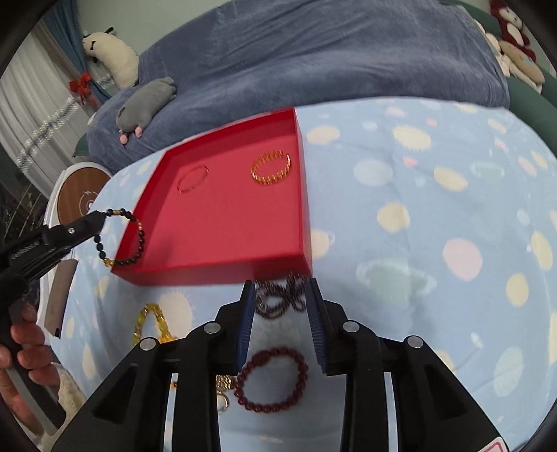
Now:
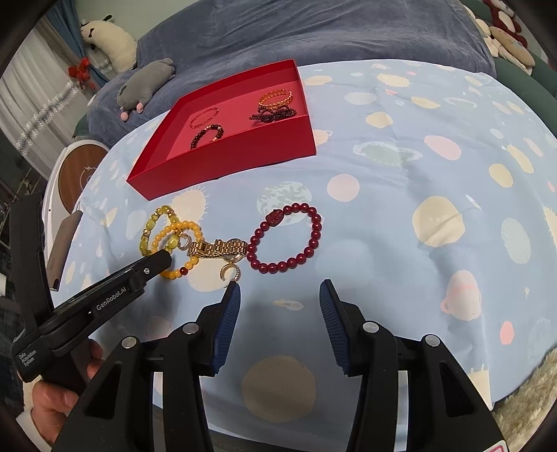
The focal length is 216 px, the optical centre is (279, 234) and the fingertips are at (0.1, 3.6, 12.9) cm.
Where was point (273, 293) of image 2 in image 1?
[258, 429]
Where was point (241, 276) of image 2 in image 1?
[229, 406]
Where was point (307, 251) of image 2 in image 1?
[291, 400]
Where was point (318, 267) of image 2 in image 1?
[300, 415]
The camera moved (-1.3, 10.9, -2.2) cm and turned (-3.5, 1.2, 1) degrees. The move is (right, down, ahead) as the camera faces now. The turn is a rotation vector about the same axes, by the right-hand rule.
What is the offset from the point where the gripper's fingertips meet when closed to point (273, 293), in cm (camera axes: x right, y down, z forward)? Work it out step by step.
Match in image 1: (258, 429)
Lens distortion: too large to triangulate
Depth ≈ 15.6 cm
Right of the camera ≈ -0.5 cm
Down from the camera ≈ 4.4 cm
Offset = (right, down, depth) − fingertips = (-0.5, 4.4, 15.6) − (0.1, 3.6, 12.9) = (-0.6, 0.8, 2.7) cm
Between the fingers? no
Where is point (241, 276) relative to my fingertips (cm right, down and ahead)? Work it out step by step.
Match in image 1: (229, 406)
Lens distortion: too large to triangulate
Depth ≈ 17.1 cm
Right of the camera ≈ -3.1 cm
Down from the camera ≈ 3.5 cm
Offset = (right, down, depth) − fingertips = (-3.1, 3.5, 17.1) − (0.1, 3.6, 12.9) = (-3.2, -0.1, 4.2) cm
Between the fingers? no
